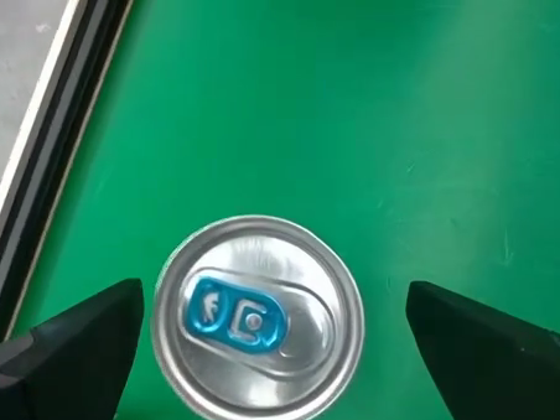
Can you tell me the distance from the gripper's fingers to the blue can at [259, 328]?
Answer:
around 2.0cm
